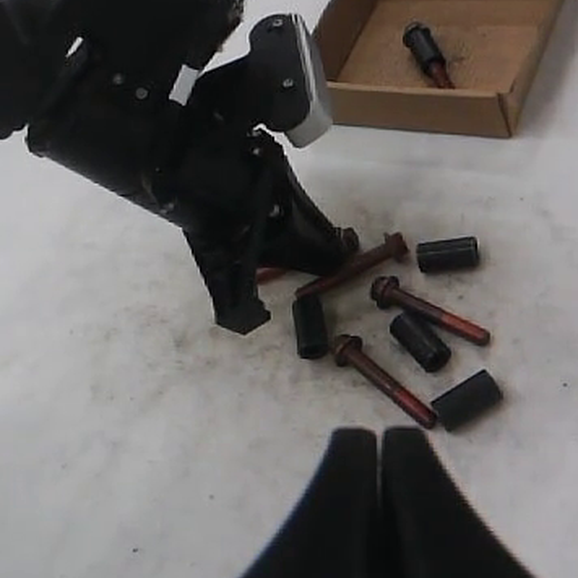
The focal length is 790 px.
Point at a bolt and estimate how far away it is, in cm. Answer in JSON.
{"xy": [349, 353], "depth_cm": 43.9}
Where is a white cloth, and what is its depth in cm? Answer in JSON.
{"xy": [81, 455], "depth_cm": 47.0}
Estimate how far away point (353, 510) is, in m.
0.090
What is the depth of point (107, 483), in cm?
45.4
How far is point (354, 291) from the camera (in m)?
0.477
